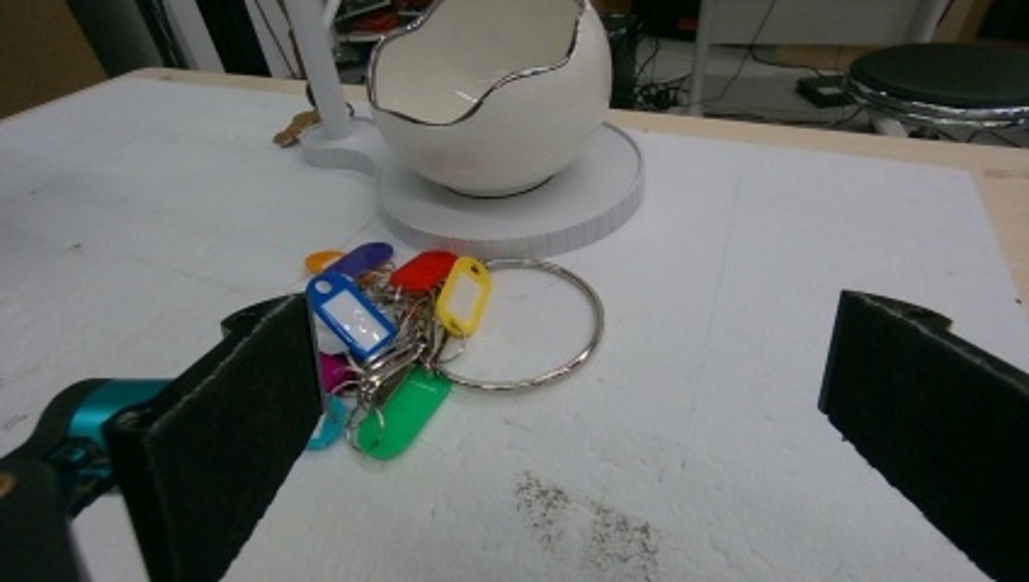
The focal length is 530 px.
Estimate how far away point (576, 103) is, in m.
0.258
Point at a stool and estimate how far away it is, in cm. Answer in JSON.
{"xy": [928, 86], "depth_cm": 85.6}
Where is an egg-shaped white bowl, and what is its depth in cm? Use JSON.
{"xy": [530, 115], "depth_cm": 24.8}
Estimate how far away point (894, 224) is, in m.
0.281
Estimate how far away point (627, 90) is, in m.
1.865
